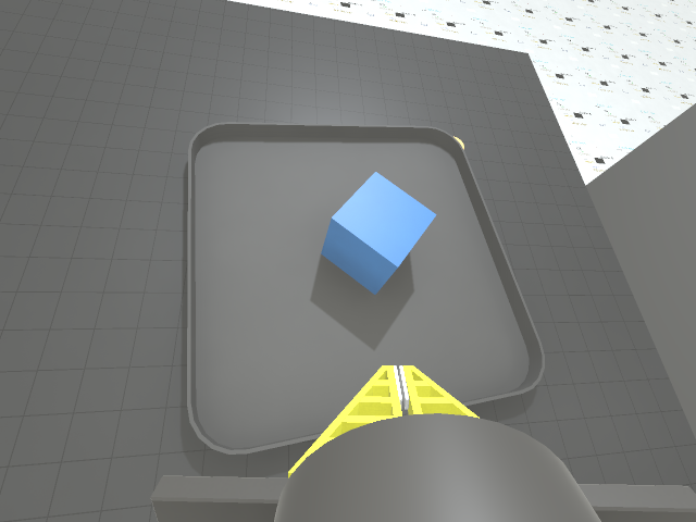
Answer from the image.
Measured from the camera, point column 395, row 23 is 164.8 cm away.
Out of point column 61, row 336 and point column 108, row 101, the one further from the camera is point column 108, row 101.
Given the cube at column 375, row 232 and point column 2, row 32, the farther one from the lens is point column 2, row 32.
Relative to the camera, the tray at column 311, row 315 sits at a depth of 24.3 cm.
